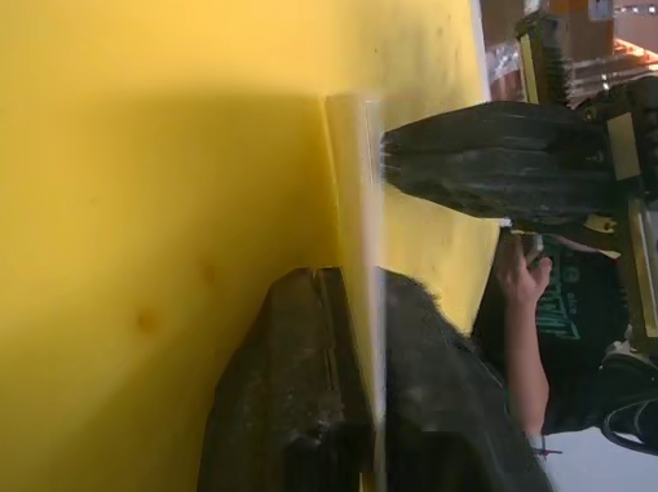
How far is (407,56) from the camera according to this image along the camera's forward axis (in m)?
0.190

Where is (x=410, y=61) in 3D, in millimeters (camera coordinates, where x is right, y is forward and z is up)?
(31, 194, 69)

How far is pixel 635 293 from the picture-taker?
0.161m

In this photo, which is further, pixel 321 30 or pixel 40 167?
pixel 321 30

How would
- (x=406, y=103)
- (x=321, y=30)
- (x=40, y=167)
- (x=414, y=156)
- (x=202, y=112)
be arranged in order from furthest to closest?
1. (x=406, y=103)
2. (x=414, y=156)
3. (x=321, y=30)
4. (x=202, y=112)
5. (x=40, y=167)

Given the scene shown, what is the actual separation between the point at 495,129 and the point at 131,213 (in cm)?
11.1

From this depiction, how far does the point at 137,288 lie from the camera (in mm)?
66

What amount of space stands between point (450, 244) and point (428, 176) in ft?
0.350

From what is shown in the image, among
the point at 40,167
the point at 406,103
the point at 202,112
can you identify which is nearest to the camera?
the point at 40,167

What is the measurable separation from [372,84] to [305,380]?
11.1 cm

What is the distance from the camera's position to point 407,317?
0.072 metres

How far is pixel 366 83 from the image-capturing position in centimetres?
14.7

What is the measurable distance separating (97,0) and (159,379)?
0.162 feet

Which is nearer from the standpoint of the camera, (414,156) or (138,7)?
(138,7)

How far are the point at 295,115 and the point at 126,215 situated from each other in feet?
0.158

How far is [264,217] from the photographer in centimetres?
9.0

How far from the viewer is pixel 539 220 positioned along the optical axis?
0.178 metres

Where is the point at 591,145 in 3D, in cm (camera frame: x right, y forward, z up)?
(8.0, 16.0, 3.1)

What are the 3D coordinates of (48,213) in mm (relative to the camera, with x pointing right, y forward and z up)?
(-32, 56, 4)

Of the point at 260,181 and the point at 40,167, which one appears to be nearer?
the point at 40,167

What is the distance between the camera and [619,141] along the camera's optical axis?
0.158 meters

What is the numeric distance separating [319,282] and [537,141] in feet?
0.319

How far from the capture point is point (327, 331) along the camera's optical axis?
0.072 m
